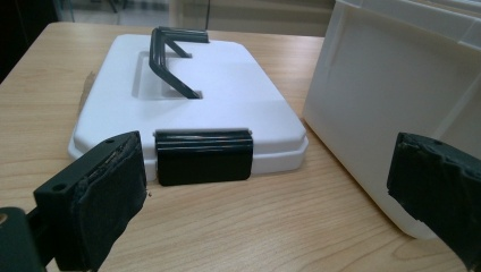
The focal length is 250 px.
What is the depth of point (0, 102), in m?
0.213
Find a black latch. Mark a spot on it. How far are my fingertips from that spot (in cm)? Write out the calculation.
Where the fingertips would meet: pixel (261, 152), depth ≈ 11.4 cm
Black latch: pixel (205, 154), depth ≈ 16.9 cm
Ahead = object depth - fingertip depth = 16.9 - 11.4 = 5.5 cm
Right of the fingertips ≈ -3.3 cm
Down from the fingertips ≈ 0.5 cm
Total distance = √(ahead² + right² + down²) = √(5.5² + (-3.3)² + 0.5²) = 6.4 cm
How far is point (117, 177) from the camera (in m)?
0.073
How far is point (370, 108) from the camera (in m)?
0.181
